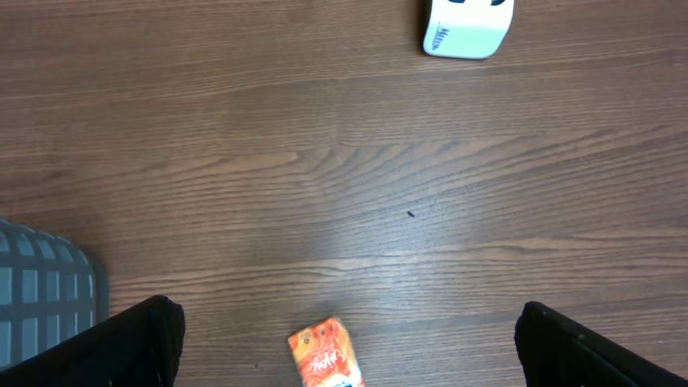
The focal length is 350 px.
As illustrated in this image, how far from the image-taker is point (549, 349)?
0.081 m

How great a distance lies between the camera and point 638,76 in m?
0.432

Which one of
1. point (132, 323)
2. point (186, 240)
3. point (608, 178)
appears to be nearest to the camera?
point (132, 323)

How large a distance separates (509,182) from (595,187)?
0.100m

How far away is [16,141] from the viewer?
0.391m

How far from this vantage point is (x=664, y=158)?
1.334 ft

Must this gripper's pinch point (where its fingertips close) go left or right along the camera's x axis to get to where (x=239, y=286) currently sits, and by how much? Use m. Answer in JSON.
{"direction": "left", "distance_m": 0.109}

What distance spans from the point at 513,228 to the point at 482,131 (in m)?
0.117

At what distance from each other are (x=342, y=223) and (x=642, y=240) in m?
0.333

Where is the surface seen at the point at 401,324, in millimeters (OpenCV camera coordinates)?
(56, 132, 355)

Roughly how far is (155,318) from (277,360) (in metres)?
0.291

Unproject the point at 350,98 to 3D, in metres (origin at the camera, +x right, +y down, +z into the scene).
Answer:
(0.006, -0.114, 0.414)

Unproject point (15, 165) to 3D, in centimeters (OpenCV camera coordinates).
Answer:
(-36.8, -3.3, 38.5)

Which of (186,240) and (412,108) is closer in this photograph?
(186,240)

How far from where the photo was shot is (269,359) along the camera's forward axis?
0.344 metres

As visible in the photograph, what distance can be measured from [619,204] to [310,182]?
0.351 metres

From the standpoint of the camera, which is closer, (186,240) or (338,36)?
(186,240)

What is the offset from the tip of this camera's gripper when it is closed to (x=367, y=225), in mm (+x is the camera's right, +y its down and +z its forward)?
(24, -1, 283)

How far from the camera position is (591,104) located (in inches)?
16.58

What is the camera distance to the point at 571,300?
365 mm

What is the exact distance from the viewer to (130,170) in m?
0.386

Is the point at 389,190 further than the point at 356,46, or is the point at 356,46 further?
the point at 356,46

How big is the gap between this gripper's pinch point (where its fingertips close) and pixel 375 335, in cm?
28.0

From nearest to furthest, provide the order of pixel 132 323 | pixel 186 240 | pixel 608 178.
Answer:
1. pixel 132 323
2. pixel 186 240
3. pixel 608 178

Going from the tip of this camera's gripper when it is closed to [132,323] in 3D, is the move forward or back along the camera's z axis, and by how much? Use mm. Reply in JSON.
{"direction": "back", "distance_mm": 18}

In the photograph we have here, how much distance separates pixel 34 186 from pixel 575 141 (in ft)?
2.021

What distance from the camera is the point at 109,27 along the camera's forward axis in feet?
1.410
